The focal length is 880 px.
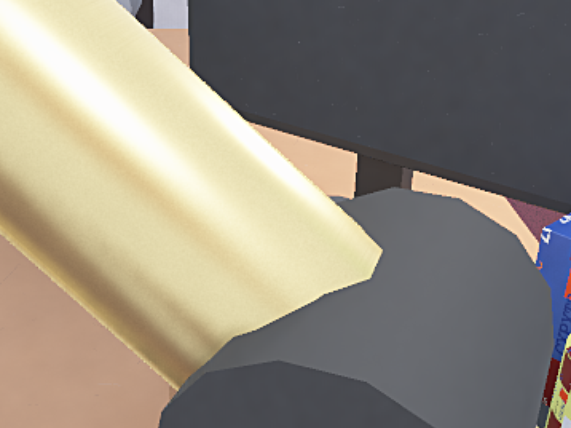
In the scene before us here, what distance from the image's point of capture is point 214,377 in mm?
216

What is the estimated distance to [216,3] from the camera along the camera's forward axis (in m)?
0.979

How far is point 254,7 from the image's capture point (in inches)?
37.42

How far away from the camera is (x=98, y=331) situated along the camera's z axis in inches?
32.57

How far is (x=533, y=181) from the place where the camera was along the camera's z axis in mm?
833

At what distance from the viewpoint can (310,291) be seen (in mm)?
231

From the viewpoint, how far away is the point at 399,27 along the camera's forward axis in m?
0.859
